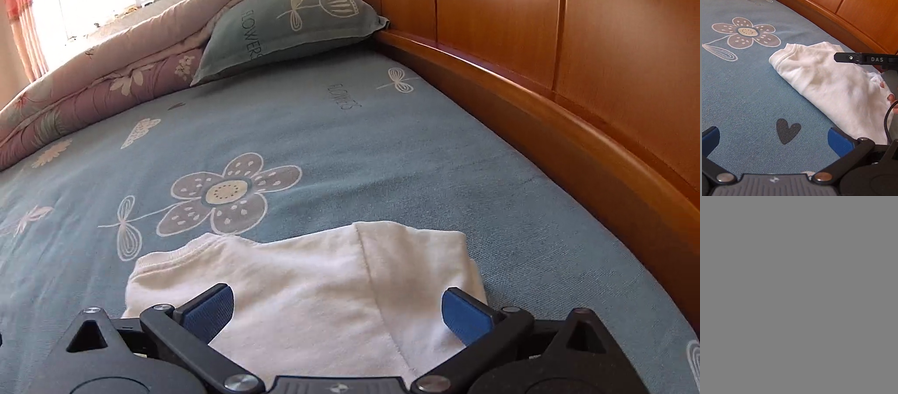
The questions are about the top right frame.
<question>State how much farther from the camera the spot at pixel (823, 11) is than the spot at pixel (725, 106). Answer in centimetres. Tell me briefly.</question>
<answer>Around 35.6 centimetres, I think.</answer>
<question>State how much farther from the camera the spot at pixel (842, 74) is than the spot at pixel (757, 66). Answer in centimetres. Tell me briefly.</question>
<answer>Around 4.5 centimetres, I think.</answer>
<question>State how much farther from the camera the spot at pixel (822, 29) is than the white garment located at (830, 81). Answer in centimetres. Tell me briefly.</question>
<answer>Around 27.5 centimetres, I think.</answer>
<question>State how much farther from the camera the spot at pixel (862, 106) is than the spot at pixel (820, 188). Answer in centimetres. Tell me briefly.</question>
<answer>Around 23.7 centimetres, I think.</answer>
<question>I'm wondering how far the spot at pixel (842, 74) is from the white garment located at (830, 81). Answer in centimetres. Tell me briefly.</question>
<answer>~4.9 centimetres</answer>
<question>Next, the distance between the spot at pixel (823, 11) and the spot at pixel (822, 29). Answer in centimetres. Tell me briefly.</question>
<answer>The distance is about 7.6 centimetres.</answer>
